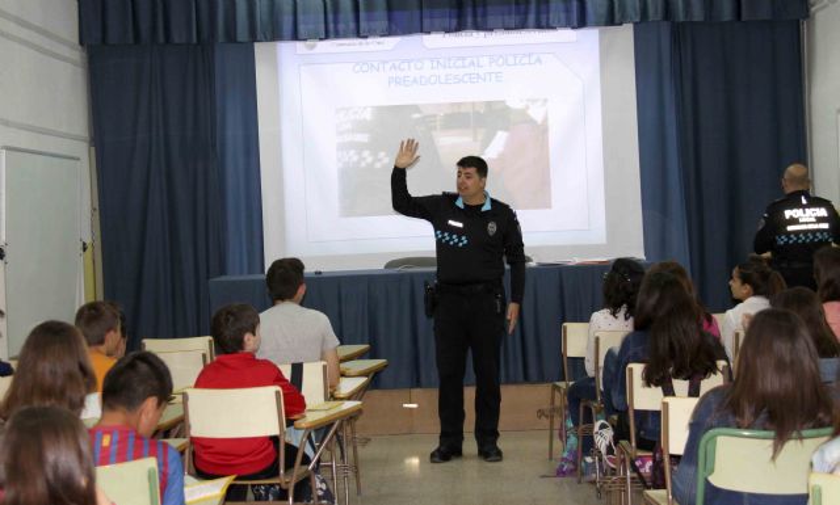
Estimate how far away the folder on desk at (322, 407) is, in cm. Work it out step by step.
Opposite edges: (306, 407), (343, 404)
Actual size ≈ 13.8 cm
Size in pixels = √((343 − 306)² + (407 − 404)²) = 37 px
Focal length ≈ 1080 px
Depth = focal length × actual size ÷ size in pixels = 1080 × 13.8 ÷ 37 = 402.8 cm
